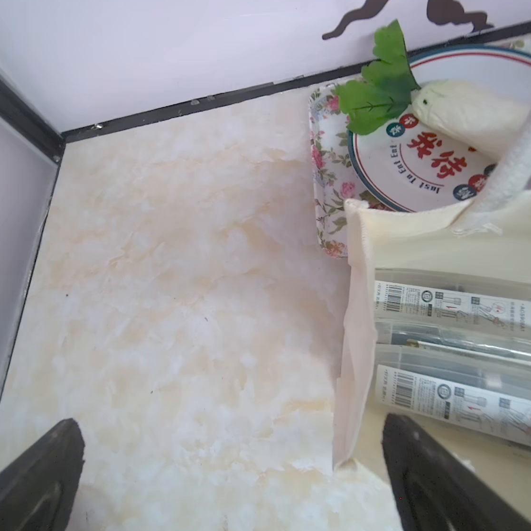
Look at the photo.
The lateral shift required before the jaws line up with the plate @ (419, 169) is 7.4 inches right.
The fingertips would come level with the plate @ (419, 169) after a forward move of 10.1 inches.
